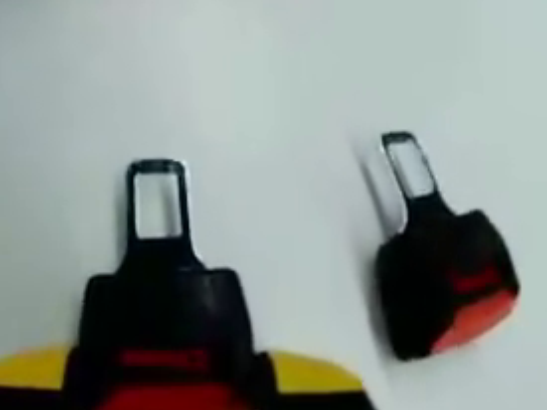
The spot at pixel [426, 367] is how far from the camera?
153mm, roughly.
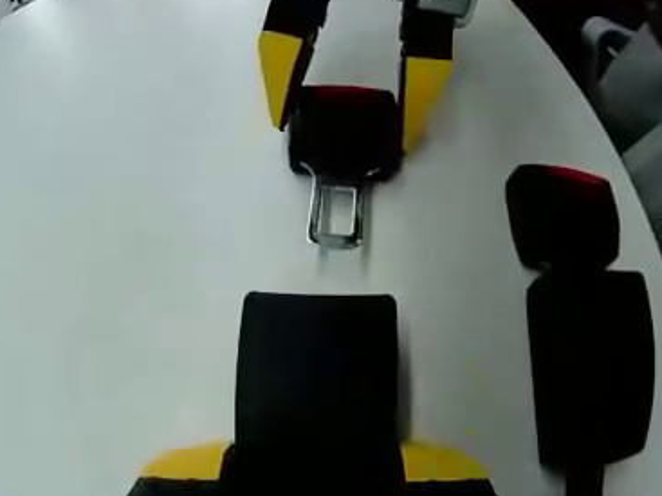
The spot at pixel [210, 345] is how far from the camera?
147mm, roughly.
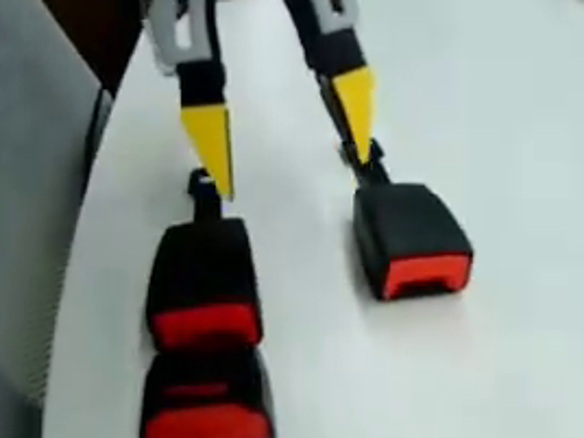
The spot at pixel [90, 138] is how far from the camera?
394mm, roughly.
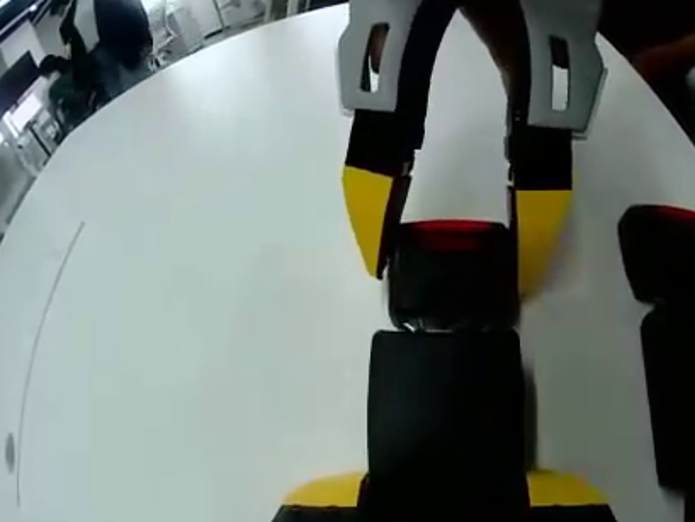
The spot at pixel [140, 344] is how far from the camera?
197mm, roughly.
